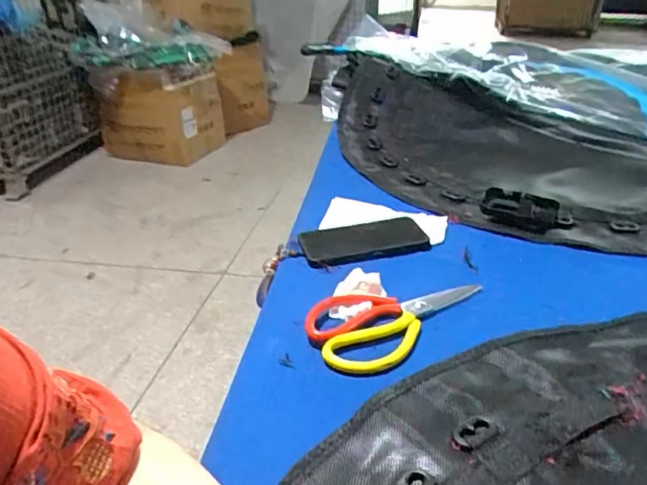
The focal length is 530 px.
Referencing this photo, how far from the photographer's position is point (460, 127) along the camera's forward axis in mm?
1131

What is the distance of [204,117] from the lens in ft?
9.138

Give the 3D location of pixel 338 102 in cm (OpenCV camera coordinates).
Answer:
(3.5, -30.9, 118.5)

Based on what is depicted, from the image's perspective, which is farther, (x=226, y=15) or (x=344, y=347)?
(x=226, y=15)

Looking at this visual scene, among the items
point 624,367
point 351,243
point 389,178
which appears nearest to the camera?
point 624,367

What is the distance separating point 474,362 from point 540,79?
1.081 m

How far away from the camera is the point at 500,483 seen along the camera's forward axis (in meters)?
0.388

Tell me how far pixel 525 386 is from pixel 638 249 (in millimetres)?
360

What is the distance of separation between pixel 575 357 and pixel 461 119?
729mm

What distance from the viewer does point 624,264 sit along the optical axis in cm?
65.2

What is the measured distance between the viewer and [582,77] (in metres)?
1.337

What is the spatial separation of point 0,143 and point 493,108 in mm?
2051

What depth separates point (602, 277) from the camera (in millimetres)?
620

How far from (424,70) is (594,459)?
96.8 centimetres

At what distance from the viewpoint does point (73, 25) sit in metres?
2.545

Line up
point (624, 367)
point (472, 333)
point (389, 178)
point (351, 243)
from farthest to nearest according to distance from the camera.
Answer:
point (389, 178) → point (351, 243) → point (472, 333) → point (624, 367)

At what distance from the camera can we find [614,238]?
2.426 ft

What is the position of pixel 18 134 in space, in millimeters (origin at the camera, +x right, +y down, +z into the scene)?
(-1305, -466, 2402)

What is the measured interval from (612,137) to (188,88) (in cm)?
211.5

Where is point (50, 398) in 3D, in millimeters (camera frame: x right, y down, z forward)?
(-143, 82, 292)

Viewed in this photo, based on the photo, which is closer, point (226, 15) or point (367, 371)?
point (367, 371)

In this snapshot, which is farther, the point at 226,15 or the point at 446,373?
the point at 226,15

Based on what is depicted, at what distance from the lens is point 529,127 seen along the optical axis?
3.754 feet
